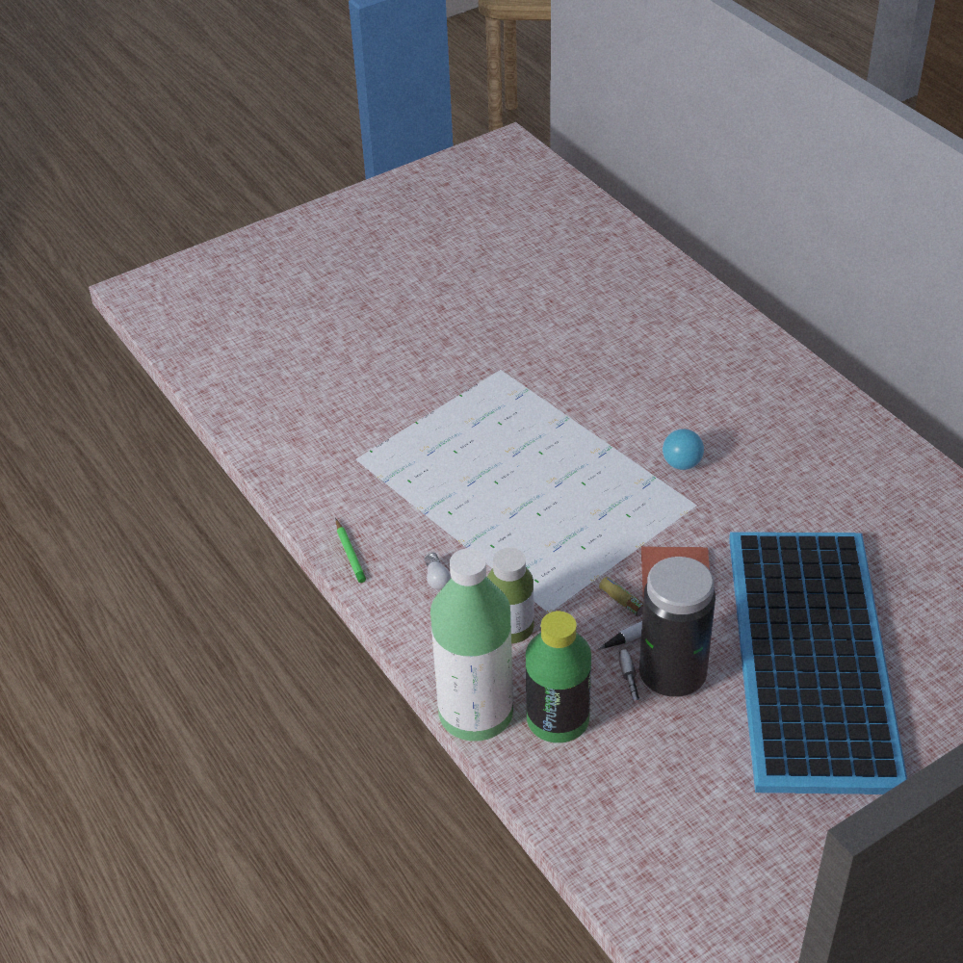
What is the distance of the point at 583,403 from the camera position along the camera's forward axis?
5.675 ft

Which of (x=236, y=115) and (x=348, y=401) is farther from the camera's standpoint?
(x=236, y=115)

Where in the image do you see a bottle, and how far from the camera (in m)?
(472,651), 1.323 m

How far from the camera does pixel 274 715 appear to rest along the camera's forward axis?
240.8cm

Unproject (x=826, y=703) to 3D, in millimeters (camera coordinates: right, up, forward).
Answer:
(309, -198, 1409)

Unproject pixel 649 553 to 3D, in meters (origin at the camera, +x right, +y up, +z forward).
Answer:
(0.166, -0.071, 1.560)

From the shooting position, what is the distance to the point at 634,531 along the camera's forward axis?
62.58 inches

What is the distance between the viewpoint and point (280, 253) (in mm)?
1942

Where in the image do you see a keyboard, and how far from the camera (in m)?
[814, 665], 1.439 m

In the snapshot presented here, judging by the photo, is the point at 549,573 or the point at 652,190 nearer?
the point at 549,573

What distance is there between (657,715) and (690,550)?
20.3 centimetres

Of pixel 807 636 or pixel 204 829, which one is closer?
pixel 807 636

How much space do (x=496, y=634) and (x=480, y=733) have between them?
129mm

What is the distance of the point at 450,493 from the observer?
1.636 m

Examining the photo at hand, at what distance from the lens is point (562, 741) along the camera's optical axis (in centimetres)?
140.6

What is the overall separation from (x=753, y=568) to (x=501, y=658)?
0.312 meters

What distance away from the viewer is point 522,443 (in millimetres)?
1686

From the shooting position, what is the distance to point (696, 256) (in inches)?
79.55

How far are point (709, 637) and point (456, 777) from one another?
39.19 inches
